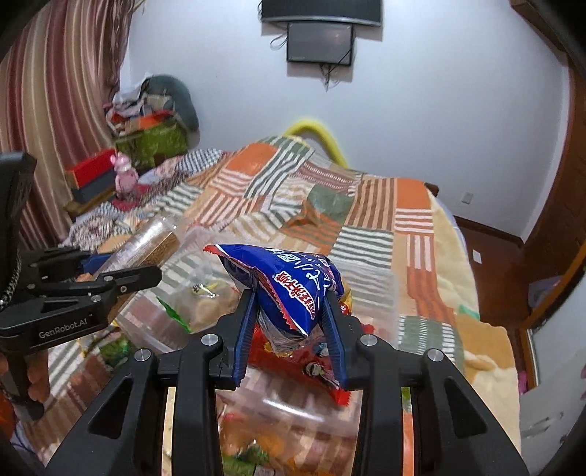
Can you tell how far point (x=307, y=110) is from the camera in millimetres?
About 1273 millimetres.

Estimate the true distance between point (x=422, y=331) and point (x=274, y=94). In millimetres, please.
About 1502 millimetres.

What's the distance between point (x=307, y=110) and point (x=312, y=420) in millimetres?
About 1509 millimetres.

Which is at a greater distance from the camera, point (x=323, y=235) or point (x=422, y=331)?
Point (x=323, y=235).

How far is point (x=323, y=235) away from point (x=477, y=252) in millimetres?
About 1447 millimetres.

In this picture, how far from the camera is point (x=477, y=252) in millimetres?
About 1181 millimetres.

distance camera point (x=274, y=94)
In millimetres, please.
About 1242 millimetres.

